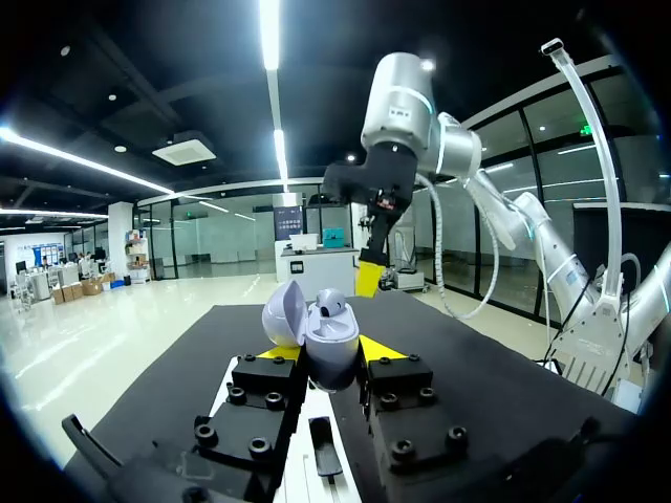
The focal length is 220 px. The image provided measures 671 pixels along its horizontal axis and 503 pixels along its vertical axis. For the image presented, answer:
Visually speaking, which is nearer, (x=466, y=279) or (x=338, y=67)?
(x=338, y=67)

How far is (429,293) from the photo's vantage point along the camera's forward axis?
2.777m

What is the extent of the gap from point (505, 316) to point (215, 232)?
546.2 centimetres

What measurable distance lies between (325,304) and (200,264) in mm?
5433

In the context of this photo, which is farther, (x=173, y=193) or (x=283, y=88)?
(x=173, y=193)

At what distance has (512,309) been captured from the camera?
1.769 m

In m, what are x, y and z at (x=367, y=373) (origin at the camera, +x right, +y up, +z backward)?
(0.012, -0.048, -0.080)

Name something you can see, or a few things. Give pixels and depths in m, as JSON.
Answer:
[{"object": "open earbud case", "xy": [333, 355], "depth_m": 0.094}]

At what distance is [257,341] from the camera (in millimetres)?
434

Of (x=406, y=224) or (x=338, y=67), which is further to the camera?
(x=406, y=224)

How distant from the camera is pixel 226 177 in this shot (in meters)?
4.314

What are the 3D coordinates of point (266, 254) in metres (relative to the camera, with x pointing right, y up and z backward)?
(-1.589, 0.022, -4.715)

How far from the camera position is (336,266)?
2.556 meters

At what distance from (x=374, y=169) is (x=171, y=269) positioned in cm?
584.0

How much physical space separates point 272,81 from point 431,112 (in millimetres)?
2113

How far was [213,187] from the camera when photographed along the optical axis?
4.321m

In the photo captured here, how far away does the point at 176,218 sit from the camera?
4.332 metres

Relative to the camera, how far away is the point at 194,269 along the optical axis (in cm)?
443.2
